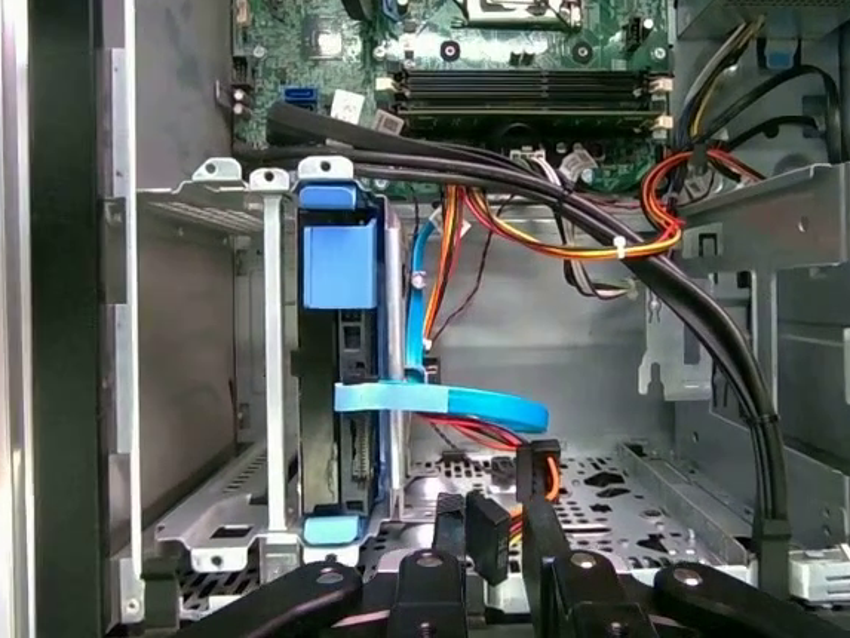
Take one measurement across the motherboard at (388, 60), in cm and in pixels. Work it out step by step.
Actual size ≈ 24.0 cm
Edges: (233, 60), (668, 60)
Size in pixels = 668 - 233 = 435 px
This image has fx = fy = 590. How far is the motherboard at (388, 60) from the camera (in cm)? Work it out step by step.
Distance = focal length × actual size / size in pixels = 590 × 24.0 / 435 = 32.6 cm
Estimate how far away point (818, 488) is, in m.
0.205
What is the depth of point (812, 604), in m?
0.180
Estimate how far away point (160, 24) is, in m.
0.238
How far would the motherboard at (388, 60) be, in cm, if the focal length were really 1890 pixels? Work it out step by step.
Distance = focal length × actual size / size in pixels = 1890 × 24.0 / 435 = 104.3 cm
